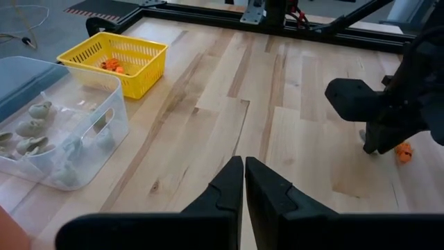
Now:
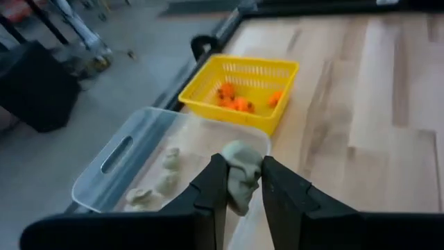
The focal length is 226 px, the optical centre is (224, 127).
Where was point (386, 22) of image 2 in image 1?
[244, 36]
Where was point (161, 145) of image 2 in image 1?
[34, 101]
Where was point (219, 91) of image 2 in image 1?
[103, 63]
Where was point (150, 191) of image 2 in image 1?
[9, 134]
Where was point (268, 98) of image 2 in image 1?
hidden
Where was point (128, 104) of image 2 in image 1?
hidden
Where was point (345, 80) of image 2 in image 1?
[207, 67]
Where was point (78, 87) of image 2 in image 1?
out of view
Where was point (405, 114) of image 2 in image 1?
[237, 90]
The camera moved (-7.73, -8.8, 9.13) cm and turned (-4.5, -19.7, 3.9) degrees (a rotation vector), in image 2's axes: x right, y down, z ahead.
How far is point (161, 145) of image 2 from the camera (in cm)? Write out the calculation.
Same point in image 1: (34, 101)
Lens distortion: small
Without the rotation = (34, 101) rotated by (4.5, 19.7, -3.9) degrees = (138, 98)
Shift in y = 98 - 145 = -47 px
Pixels from centre = 98 - 127 = -29 px
Depth = (focal length · move down - pixels from centre · move ahead) / shift = (226 · (-8.8) - (-29) · 9.13) / (-47) = (-1988.8 - (-264.77)) / (-47) = -1724.03 / (-47) = 36.7 cm
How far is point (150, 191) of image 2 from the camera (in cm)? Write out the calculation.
Same point in image 1: (9, 134)
Lens distortion: small
Without the rotation = (9, 134) rotated by (4.5, 19.7, -3.9) degrees = (124, 126)
Shift in y = 126 - 191 = -65 px
Pixels from centre = 126 - 127 = -1 px
Depth = (focal length · move down - pixels from centre · move ahead) / shift = (226 · (-8.8) - (-1) · 9.13) / (-65) = (-1988.8 - (-9.13)) / (-65) = -1979.67 / (-65) = 30.5 cm
